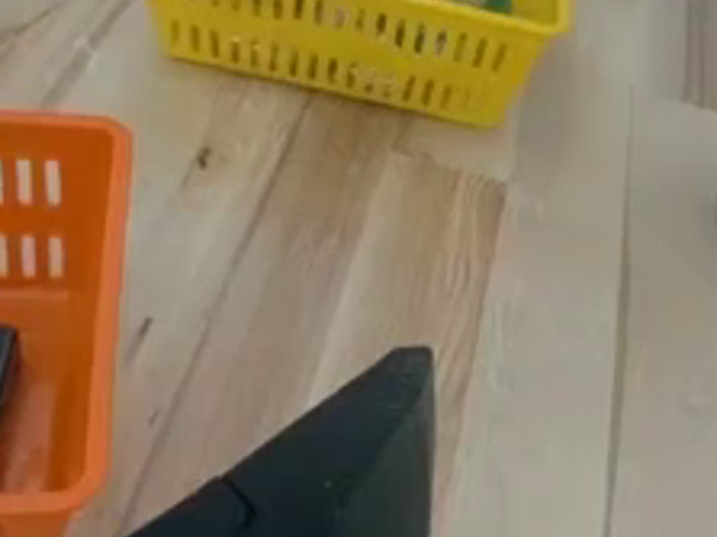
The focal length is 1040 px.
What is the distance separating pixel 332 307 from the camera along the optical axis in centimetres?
32.6

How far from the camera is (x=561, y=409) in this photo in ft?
1.02

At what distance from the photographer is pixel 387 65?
372mm

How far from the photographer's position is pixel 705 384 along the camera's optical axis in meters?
0.32

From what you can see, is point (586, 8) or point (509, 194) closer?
point (509, 194)

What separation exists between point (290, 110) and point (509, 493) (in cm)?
16.7

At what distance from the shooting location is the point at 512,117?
15.79 inches

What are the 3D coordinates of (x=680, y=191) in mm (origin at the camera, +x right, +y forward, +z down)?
(123, 386, -29)

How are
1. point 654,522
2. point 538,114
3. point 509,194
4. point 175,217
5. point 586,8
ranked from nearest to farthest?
1. point 654,522
2. point 175,217
3. point 509,194
4. point 538,114
5. point 586,8

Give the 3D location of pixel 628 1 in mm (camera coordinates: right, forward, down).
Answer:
(128, 474, -126)

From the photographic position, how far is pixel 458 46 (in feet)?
1.17

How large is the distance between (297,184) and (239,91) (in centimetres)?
5.2

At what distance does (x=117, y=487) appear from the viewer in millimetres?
277

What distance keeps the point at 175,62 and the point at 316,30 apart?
0.06 metres

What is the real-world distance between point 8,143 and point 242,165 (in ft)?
0.32

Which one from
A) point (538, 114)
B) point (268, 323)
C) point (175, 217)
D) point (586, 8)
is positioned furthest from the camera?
point (586, 8)

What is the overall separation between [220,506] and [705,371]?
0.28 metres

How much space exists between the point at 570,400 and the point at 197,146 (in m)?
0.15

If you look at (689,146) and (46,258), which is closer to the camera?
(46,258)

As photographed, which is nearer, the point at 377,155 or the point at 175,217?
the point at 175,217

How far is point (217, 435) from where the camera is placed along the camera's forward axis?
29.0cm

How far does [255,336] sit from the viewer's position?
1.032 ft

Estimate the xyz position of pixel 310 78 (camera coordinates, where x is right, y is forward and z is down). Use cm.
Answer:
(-1.7, 38.5, -7.0)
